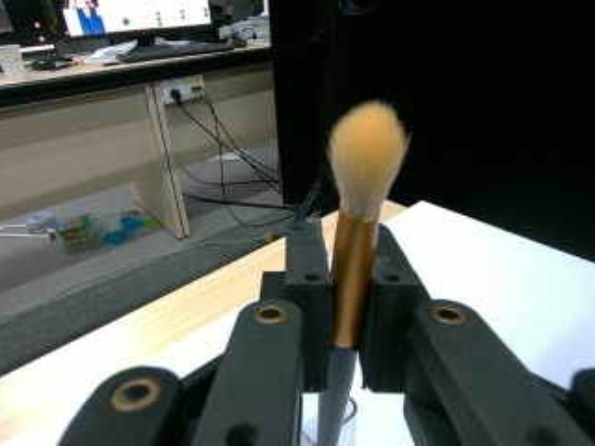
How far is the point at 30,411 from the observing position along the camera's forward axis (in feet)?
1.15

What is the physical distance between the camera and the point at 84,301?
1.49 m

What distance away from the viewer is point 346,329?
88mm

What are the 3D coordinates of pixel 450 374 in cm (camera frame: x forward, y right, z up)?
(5.6, 2.2, -2.1)

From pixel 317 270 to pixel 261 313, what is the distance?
0.02 m

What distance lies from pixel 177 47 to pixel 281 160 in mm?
662

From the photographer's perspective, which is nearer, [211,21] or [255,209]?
[211,21]

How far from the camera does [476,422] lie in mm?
49

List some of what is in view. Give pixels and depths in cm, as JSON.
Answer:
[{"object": "makeup brush", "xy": [357, 231], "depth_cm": 8.0}]

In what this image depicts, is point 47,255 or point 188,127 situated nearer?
point 188,127

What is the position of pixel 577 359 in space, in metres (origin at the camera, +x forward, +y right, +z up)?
(0.339, 0.239, -0.117)

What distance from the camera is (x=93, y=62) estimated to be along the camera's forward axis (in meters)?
1.48

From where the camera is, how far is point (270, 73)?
175.4 cm

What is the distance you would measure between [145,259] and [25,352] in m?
0.55

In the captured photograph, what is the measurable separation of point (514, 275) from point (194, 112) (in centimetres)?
143.0

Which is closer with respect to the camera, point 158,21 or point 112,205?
point 158,21

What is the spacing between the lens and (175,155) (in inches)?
64.79

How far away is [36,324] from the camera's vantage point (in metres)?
1.40
